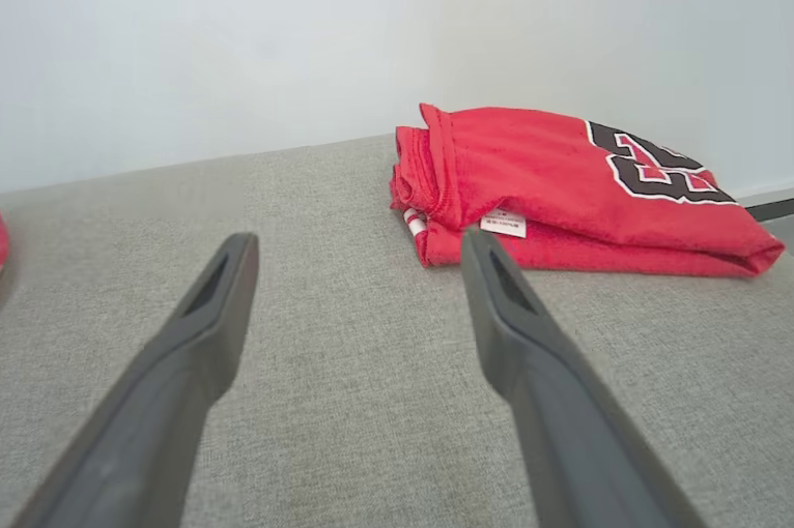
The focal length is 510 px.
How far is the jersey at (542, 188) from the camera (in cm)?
30.9
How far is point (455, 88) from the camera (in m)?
0.64
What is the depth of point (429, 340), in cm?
23.8
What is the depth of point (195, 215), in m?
0.34
